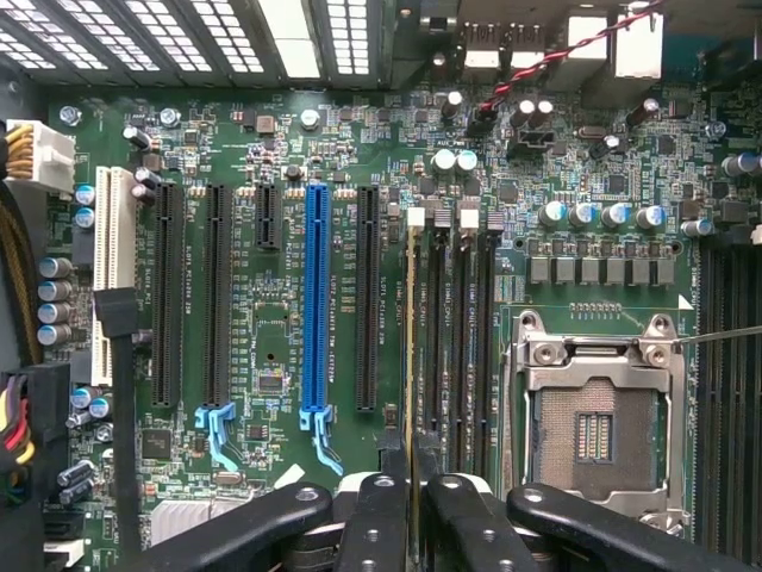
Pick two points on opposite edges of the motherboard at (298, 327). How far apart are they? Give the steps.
Real size ≈ 27.0 cm
Edges: (45, 330), (698, 324)
Size in pixels = √((698 - 45)² + (330 - 324)²) = 653 px
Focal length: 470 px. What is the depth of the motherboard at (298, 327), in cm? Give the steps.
Distance = focal length · real size / size in pixels = 470 · 27.0 / 653 = 19.4 cm
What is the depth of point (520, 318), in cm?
19.5
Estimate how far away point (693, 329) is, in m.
0.196
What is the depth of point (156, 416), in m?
0.196
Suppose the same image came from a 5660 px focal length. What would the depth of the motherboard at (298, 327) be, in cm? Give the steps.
Distance = focal length · real size / size in pixels = 5660 · 27.0 / 653 = 234.0 cm
